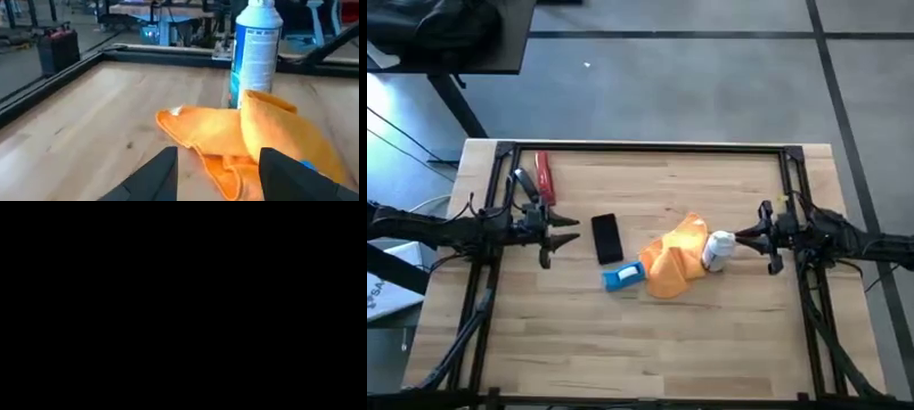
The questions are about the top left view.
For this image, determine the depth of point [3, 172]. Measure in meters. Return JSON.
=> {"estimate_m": 0.352}
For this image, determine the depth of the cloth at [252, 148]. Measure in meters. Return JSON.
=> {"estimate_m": 0.335}
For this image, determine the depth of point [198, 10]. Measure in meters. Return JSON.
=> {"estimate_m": 2.137}
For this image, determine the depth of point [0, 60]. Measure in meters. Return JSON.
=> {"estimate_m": 3.372}
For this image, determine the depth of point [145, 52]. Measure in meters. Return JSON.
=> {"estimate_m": 0.794}
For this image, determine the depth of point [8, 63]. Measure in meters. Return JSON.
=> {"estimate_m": 3.306}
